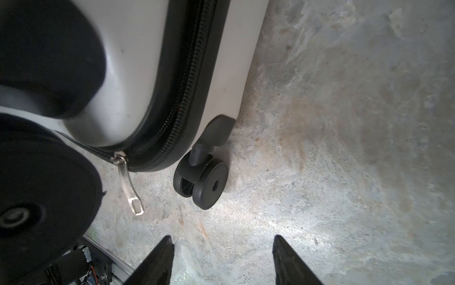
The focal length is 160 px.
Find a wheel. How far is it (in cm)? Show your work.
Location: (209, 186)
Edges: (197, 205), (225, 163)
Apparent size = √((225 − 197)² + (205 − 163)²) = 50 px
Actual size ≈ 5.5 cm
Distance = focal length × actual size ÷ apparent size = 160 × 5.5 ÷ 50 = 17.6 cm
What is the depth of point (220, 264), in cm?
22.9
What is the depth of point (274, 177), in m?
0.184
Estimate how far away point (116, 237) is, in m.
0.362
